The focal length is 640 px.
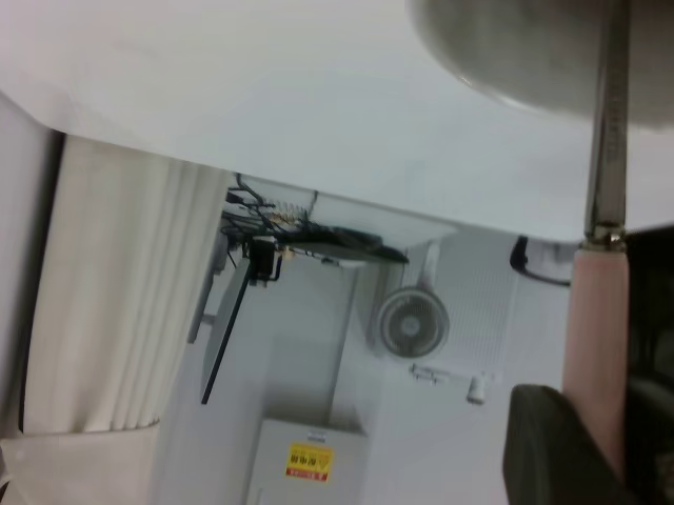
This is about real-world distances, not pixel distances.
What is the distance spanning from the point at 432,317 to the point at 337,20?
2450 mm

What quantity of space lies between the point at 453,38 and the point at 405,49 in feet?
0.764

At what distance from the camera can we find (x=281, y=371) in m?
2.982

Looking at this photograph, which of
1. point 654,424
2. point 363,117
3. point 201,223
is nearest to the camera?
point 654,424

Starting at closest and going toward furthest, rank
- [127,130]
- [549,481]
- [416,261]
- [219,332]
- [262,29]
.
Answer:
[549,481]
[262,29]
[127,130]
[219,332]
[416,261]

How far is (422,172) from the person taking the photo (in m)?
0.577

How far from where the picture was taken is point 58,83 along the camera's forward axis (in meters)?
0.532

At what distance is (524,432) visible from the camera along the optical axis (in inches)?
4.48

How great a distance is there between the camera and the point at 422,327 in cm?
275.0

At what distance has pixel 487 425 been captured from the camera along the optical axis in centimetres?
311.5

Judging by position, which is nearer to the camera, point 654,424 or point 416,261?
point 654,424

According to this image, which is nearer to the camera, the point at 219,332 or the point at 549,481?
the point at 549,481

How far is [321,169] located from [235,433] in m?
2.509

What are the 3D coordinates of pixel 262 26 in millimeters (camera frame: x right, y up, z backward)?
(-37, 125, -347)

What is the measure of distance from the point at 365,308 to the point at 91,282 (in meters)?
2.349

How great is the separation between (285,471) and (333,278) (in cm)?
91.1

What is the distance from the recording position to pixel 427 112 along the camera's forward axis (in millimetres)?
429

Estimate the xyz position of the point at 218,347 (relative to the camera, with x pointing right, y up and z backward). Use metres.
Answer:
(-0.296, -0.236, -1.681)

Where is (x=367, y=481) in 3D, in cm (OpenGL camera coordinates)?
(16.6, -105.4, -303.2)

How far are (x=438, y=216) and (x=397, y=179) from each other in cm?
15.4

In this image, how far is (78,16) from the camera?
382 mm

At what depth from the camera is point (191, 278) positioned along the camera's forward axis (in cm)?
84.8

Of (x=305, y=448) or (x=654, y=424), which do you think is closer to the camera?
(x=654, y=424)
